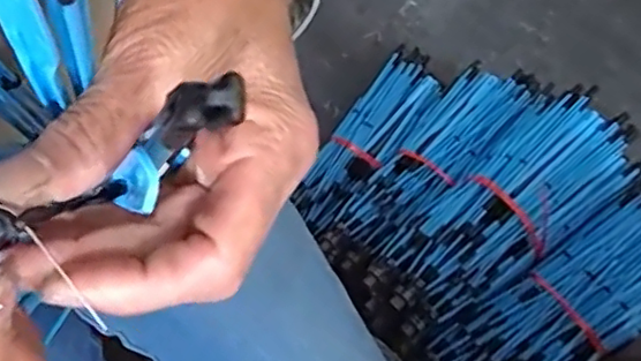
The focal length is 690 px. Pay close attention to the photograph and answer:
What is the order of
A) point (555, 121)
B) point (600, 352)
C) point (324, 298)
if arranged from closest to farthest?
point (324, 298) → point (600, 352) → point (555, 121)

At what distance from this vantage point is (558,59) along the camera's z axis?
1074 mm

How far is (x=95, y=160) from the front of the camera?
16.6cm

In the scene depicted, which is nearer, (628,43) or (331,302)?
(331,302)

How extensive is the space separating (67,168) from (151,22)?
4.5 centimetres

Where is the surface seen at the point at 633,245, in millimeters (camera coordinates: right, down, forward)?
(304, 62, 723)

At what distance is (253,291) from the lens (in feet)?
1.344

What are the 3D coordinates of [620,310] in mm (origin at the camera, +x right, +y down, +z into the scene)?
(284, 123, 708)

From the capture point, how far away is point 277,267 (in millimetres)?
424

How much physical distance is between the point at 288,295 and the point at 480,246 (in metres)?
0.341

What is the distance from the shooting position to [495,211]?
2.384 feet

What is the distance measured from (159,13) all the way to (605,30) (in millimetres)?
1038

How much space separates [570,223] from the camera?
742 mm

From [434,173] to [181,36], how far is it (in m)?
0.664

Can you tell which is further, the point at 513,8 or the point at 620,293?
the point at 513,8

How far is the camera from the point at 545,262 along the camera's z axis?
2.417 feet

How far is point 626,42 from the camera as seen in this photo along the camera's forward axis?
1.080 m

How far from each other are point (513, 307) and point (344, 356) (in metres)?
0.347

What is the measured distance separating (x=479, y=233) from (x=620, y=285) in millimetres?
138

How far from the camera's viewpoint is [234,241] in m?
0.167

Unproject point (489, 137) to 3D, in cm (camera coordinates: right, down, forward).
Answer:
(19.2, -5.0, 82.1)

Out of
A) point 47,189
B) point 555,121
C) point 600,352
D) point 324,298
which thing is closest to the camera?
point 47,189

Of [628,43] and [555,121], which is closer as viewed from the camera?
[555,121]
